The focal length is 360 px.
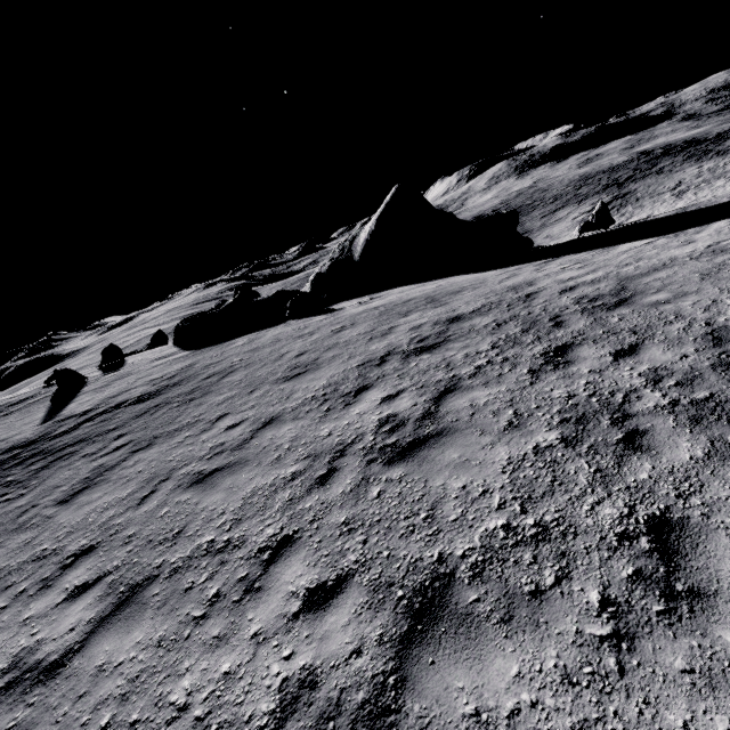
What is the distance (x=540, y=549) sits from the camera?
138 inches

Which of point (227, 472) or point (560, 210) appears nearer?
point (227, 472)

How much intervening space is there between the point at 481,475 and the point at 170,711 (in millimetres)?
3955

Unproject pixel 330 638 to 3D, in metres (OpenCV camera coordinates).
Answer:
(-0.33, 2.59, 3.46)

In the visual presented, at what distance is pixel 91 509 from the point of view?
7.61 meters

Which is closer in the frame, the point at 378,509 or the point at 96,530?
the point at 378,509

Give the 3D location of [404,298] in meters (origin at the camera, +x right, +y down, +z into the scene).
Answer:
(1.72, -2.92, 15.96)

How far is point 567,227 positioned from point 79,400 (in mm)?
49399

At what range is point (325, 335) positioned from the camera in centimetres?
1381

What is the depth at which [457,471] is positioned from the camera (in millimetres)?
4844

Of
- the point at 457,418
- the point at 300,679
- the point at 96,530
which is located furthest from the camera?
the point at 96,530

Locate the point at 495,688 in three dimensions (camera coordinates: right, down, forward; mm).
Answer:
(962, 2383, 2689)

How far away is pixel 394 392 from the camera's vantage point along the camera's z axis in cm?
760

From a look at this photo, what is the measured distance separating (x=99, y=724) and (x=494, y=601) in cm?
394

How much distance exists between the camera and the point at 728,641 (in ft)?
8.11

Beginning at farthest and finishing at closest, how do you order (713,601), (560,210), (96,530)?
(560,210)
(96,530)
(713,601)

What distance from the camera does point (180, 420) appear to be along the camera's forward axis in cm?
1070

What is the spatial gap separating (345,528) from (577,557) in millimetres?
2580

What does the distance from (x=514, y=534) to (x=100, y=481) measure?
935cm

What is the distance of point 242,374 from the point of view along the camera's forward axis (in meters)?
12.7

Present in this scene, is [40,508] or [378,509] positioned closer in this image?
[378,509]

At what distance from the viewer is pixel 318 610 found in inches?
148

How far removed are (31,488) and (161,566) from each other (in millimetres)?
7743
